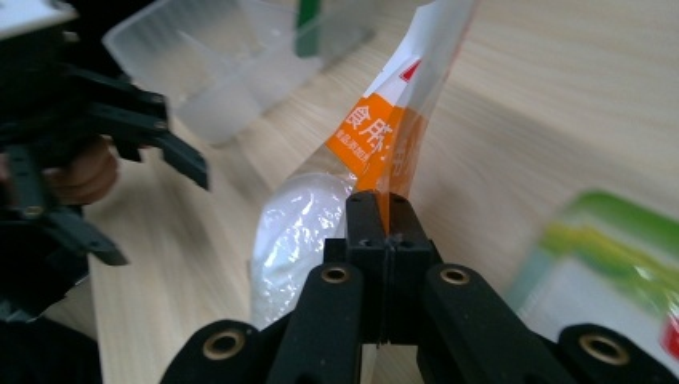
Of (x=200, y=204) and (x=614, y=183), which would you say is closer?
(x=614, y=183)

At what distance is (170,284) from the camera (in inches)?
9.49

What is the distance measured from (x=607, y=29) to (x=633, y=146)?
12.4 centimetres

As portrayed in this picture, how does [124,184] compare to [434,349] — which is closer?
[434,349]

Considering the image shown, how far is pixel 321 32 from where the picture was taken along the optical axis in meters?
0.318

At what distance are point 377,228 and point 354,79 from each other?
0.876ft

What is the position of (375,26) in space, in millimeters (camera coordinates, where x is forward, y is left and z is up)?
(378, -40, 180)

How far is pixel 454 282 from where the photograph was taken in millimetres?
68

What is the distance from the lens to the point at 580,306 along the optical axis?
0.513 ft

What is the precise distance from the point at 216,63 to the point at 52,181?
18.8cm

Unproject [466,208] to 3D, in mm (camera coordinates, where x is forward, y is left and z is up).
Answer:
(206, -75, -10)

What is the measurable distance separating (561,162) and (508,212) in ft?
0.154

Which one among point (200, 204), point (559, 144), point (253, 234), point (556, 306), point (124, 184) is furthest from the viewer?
point (124, 184)

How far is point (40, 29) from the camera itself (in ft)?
0.597

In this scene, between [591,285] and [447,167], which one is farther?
[447,167]

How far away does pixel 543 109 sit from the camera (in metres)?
0.234

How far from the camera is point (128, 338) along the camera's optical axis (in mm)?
224

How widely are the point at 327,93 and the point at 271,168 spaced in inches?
3.74

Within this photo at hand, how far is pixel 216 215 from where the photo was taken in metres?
0.270

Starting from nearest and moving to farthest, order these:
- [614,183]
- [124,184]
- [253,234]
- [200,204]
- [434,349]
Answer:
[434,349], [614,183], [253,234], [200,204], [124,184]

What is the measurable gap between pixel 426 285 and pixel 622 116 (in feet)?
0.720

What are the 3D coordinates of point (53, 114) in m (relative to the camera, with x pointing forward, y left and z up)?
(0.203, 0.168, 0.046)

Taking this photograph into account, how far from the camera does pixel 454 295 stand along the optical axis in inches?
2.51
